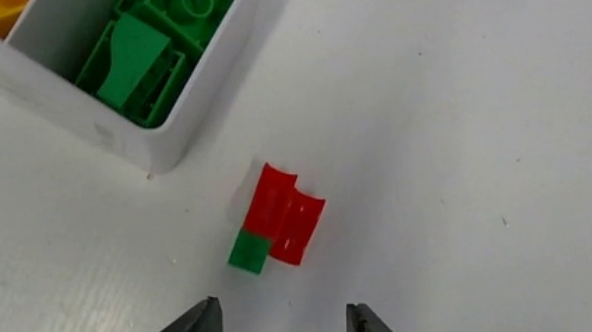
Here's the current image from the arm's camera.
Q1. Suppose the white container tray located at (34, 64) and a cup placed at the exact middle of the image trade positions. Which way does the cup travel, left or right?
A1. left

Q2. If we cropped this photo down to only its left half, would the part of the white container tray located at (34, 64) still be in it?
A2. yes

